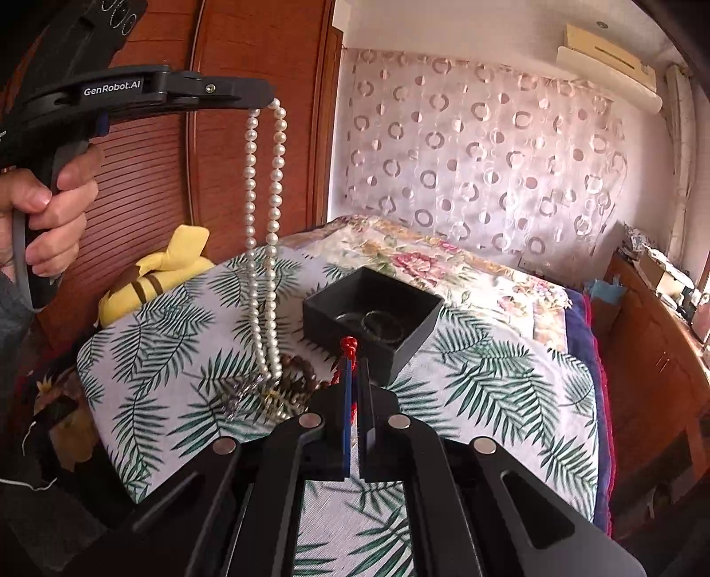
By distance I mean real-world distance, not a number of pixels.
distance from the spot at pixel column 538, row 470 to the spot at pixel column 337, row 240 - 120 centimeters
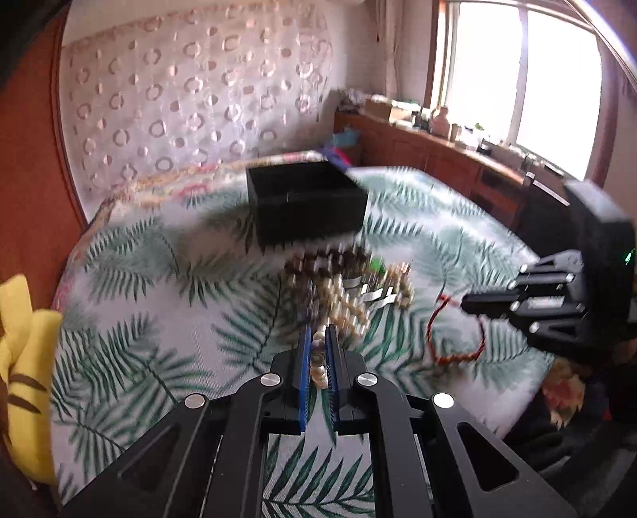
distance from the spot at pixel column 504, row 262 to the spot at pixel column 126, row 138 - 232 centimeters
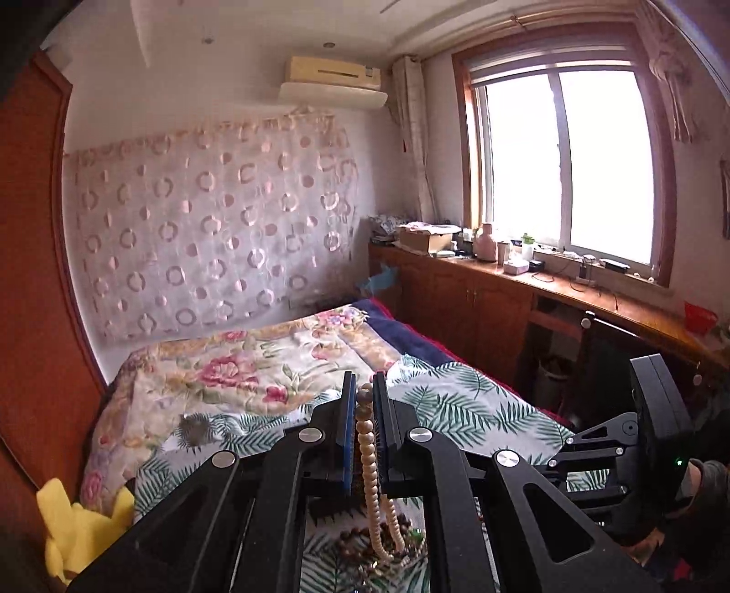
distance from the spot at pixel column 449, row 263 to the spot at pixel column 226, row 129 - 185 centimeters
